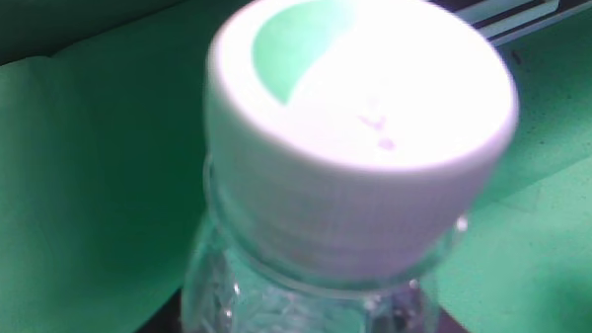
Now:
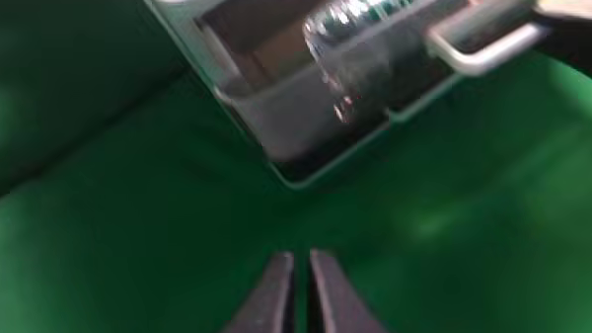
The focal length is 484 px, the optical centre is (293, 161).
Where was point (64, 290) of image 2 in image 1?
[46, 159]
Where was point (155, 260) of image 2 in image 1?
[160, 148]
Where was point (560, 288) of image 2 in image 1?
out of view
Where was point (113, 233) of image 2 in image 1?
[118, 115]
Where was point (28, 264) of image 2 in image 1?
[11, 127]
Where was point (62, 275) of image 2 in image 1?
[48, 144]
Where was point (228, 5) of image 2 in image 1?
out of view
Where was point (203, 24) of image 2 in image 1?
out of view
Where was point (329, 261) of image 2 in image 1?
on the gripper
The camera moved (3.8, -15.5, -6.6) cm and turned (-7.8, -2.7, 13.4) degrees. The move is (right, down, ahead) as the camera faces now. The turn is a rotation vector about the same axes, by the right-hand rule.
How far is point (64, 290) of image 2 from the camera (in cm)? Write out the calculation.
Match in image 1: (46, 159)
Lens distortion: small
With the camera's turn undone = (46, 159) rotated by (7.8, 2.7, -13.4) degrees = (72, 148)
Shift in y = 148 - 290 = -142 px
Pixels from centre = 148 - 161 = -13 px
Depth = (focal length * move down - pixels from centre * move ahead) / shift = (484 * (-15.5) - (-13) * (-6.6)) / (-142) = (-7502 - 85.8) / (-142) = -7587.8 / (-142) = 53.4 cm
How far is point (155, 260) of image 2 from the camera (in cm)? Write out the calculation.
Match in image 1: (160, 148)
Lens distortion: small
With the camera's turn undone = (160, 148) rotated by (7.8, 2.7, -13.4) degrees = (176, 111)
Shift in y = 111 - 260 = -149 px
Pixels from centre = 111 - 161 = -50 px
Depth = (focal length * move down - pixels from centre * move ahead) / shift = (484 * (-15.5) - (-50) * (-6.6)) / (-149) = (-7502 - 330) / (-149) = -7832 / (-149) = 52.6 cm
